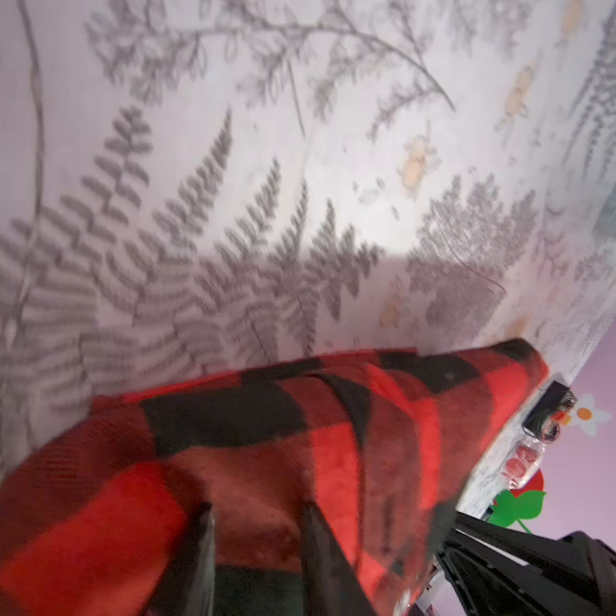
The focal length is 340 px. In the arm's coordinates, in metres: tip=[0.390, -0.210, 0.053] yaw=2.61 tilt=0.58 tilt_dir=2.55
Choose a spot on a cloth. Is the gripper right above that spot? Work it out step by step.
Cloth: pixel (77, 559)
Where the gripper would land: (260, 518)
Gap right in the picture ≈ -0.042 m
Gap up in the picture ≈ 0.008 m (measured in the arm's xy plane; from this camera angle, the point appears below the landing spot)
Picture right, in the arm's axes = (cos(yaw), sin(yaw)) = (cos(2.61), sin(2.61)) = (-0.862, 0.507)
Picture up, in the arm's axes = (-sin(yaw), cos(yaw)) = (-0.507, -0.862)
Move = gap right × picture right + gap up × picture up = -0.042 × (-0.862, 0.507) + 0.008 × (-0.507, -0.862) = (0.032, -0.028) m
Goal = tip + move = (0.390, -0.210) + (0.032, -0.028) = (0.422, -0.238) m
Distance to move = √(0.032² + (-0.028)²) = 0.043 m
Lined up (within 0.02 m)? 0.043 ≥ 0.02, so no
